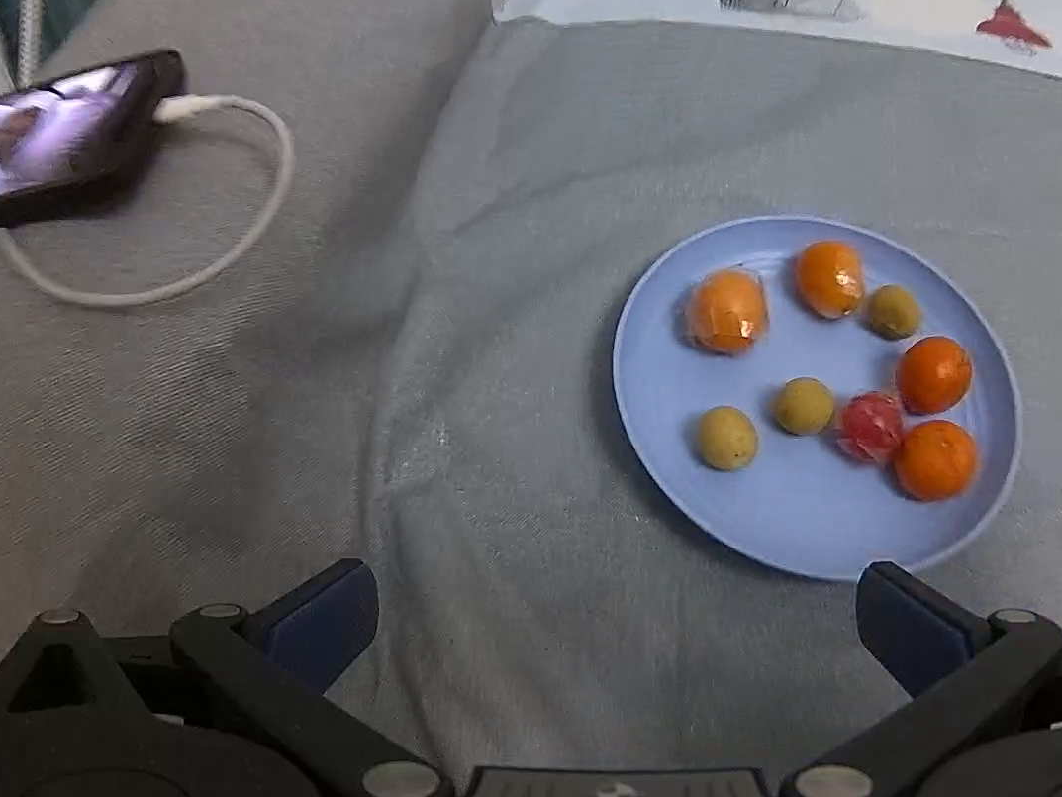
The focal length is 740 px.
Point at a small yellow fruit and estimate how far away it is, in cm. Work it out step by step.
Pixel: (805, 405)
Edges: (783, 428), (825, 386)
Apparent size = sqrt((825 - 783)^2 + (428 - 386)^2) = 59 px
Actual size ≈ 2.7 cm
Distance = focal length * actual size / apparent size = 740 * 2.7 / 59 = 33.9 cm
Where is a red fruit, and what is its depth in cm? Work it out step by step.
Pixel: (871, 423)
Edges: (870, 392), (870, 460)
Apparent size = 460 - 392 = 68 px
Actual size ≈ 3.1 cm
Distance = focal length * actual size / apparent size = 740 * 3.1 / 68 = 33.7 cm
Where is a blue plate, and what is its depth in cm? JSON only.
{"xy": [817, 513], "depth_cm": 31.5}
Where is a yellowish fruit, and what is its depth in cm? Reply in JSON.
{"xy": [893, 307], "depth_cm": 35.6}
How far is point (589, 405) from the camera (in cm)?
33.9
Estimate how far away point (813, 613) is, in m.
0.294
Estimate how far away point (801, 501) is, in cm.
31.8
